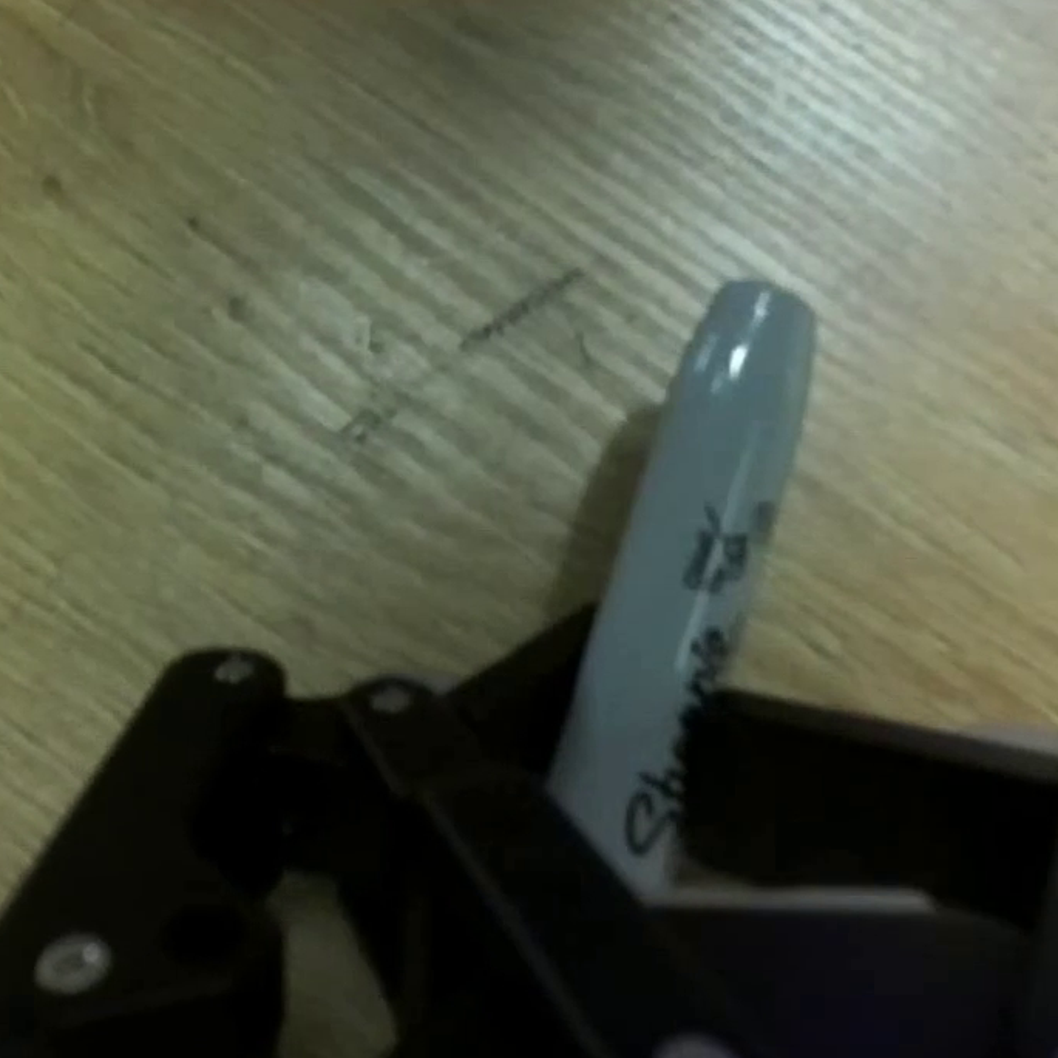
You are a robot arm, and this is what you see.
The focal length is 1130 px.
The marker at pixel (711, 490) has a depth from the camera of 5 in.
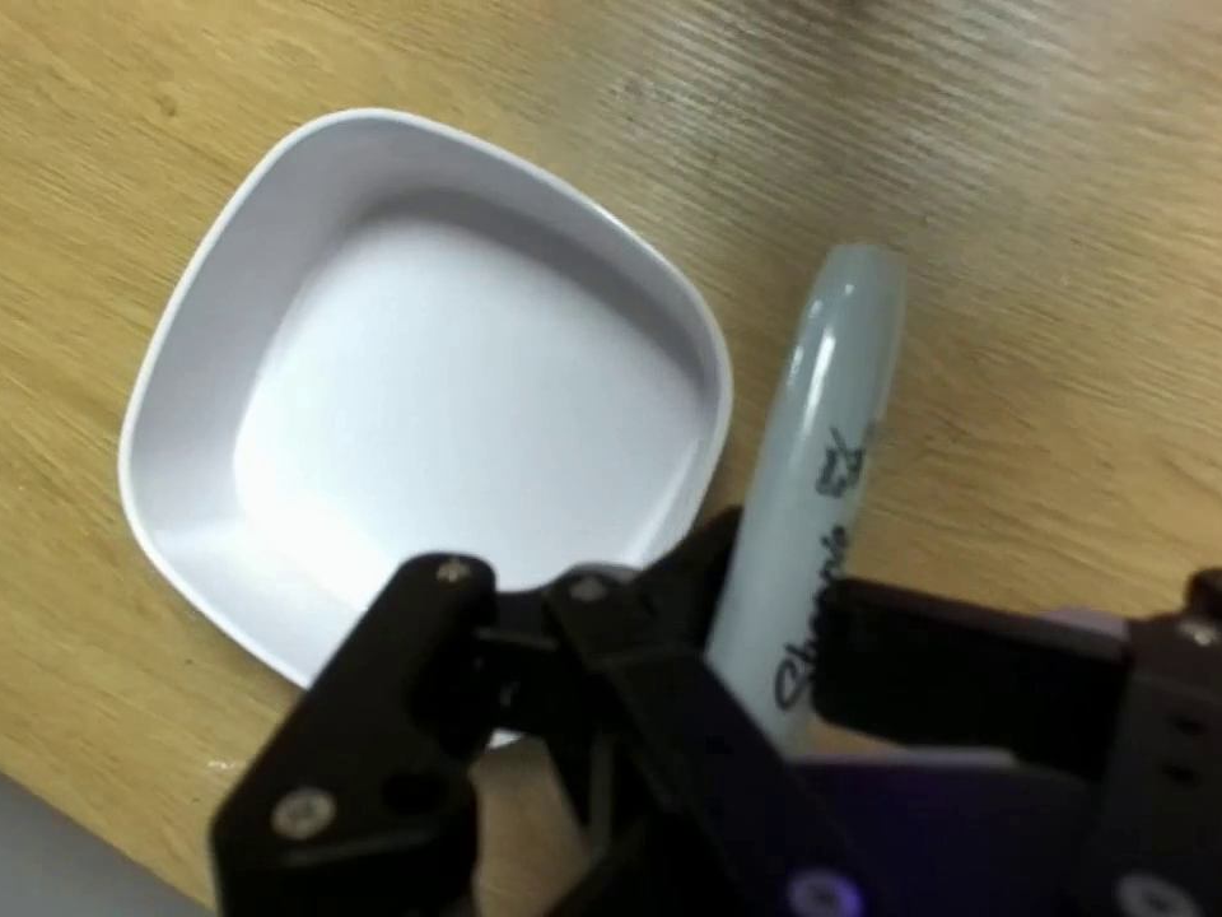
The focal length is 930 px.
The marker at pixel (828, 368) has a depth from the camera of 6 in.
